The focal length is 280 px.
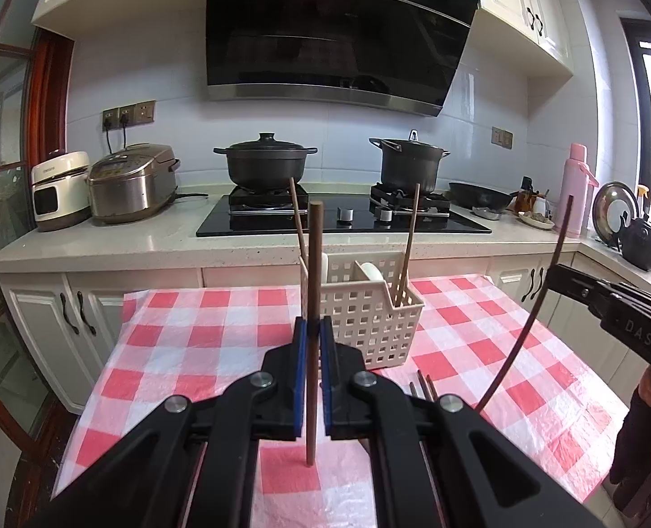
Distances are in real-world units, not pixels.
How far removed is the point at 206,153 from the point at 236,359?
86.4 cm

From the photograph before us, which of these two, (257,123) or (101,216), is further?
(257,123)

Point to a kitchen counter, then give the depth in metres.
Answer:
[135, 240], 0.522 metres

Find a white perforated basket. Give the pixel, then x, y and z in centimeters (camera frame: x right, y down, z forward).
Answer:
(369,317), at (5.1, 6.2, 31.7)

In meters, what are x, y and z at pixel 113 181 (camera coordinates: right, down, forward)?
(-0.561, -0.219, 0.556)

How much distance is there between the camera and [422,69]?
0.792 m

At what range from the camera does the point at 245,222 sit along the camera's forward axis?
63.4cm

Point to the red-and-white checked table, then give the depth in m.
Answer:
(207, 322), 0.441 m

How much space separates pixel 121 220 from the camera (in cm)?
62.3

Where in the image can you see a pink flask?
[578,195]

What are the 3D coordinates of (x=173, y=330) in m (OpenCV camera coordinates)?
(-0.254, 0.114, 0.408)

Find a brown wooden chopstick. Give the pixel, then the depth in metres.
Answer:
(314, 276), 0.119 metres

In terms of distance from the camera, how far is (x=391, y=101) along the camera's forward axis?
2.971ft

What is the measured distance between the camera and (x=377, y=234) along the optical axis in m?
0.623

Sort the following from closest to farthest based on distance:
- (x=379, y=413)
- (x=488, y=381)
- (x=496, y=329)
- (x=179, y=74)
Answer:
1. (x=379, y=413)
2. (x=488, y=381)
3. (x=496, y=329)
4. (x=179, y=74)

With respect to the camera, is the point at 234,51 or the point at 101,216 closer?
the point at 101,216

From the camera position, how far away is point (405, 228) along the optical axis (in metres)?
0.661

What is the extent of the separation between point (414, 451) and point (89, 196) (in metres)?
0.900

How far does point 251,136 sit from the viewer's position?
0.951 m

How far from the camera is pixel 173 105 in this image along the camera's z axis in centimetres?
82.0

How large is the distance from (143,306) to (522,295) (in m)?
1.119

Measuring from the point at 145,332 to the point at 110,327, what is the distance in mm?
279
